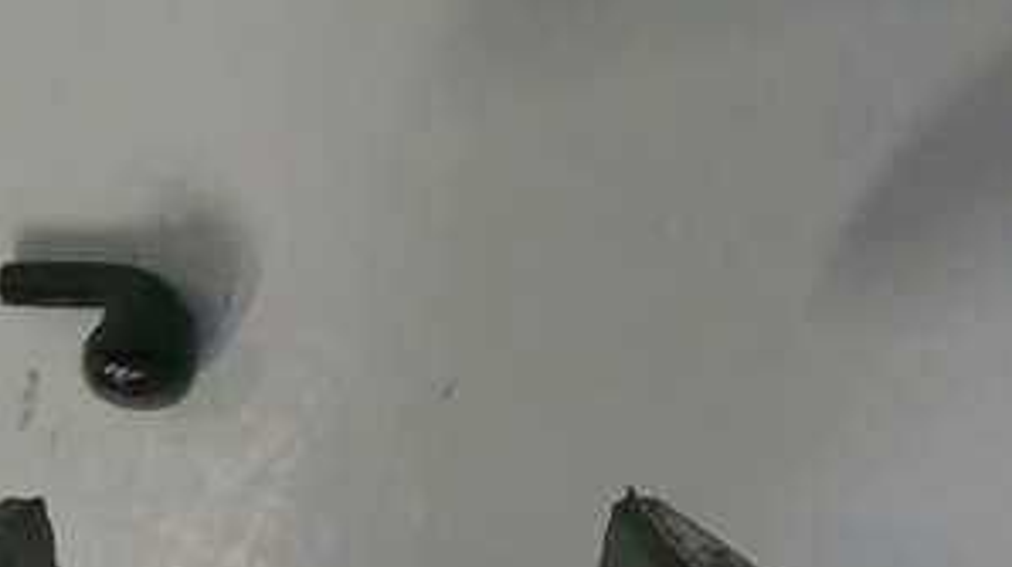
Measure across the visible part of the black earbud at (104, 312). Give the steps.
Actual span ≈ 2.5 cm
Edges: (51, 261), (186, 391)
Span in the image = sqrt((186 - 51)^2 + (391 - 261)^2) = 187 px
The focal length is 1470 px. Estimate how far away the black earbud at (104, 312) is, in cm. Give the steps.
Depth = focal length * actual span / span in the image = 1470 * 2.5 / 187 = 19.7 cm
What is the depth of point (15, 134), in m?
0.19
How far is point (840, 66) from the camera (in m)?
0.15
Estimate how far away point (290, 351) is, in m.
0.19
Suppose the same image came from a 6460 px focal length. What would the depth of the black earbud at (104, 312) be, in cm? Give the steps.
Depth = focal length * actual span / span in the image = 6460 * 2.5 / 187 = 86.4 cm
